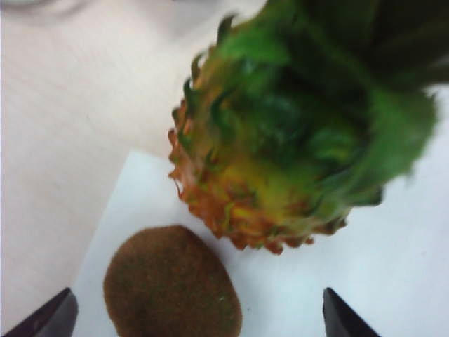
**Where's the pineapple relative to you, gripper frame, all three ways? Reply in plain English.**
3.0 cm to the right, 4.8 cm up and 2.6 cm forward to reach the pineapple.

